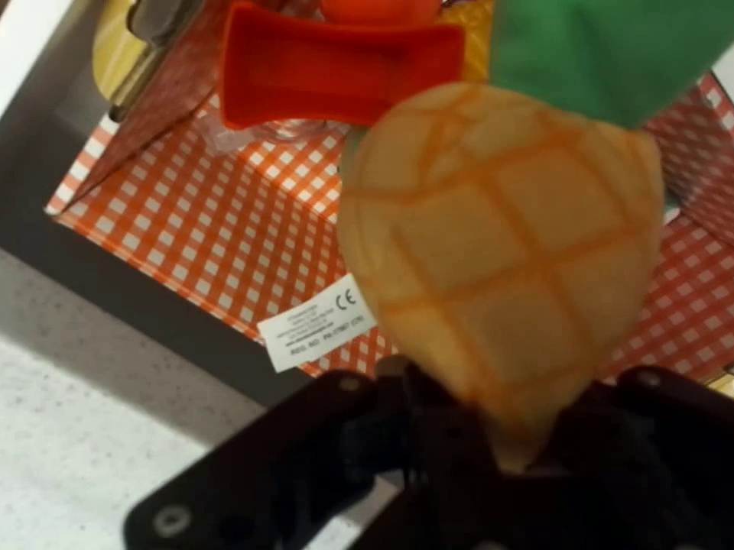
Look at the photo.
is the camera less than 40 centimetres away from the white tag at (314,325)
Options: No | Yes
Yes
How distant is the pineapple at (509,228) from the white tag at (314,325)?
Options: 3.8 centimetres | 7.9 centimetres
7.9 centimetres
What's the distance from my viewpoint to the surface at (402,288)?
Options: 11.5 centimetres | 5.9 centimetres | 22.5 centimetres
11.5 centimetres
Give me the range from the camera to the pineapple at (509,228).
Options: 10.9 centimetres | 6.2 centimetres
10.9 centimetres
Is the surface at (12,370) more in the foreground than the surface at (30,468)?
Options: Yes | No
Yes
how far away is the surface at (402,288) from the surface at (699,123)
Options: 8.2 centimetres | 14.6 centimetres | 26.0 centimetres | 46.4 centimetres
14.6 centimetres
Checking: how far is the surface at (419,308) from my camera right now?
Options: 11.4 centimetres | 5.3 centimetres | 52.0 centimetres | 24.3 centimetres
11.4 centimetres
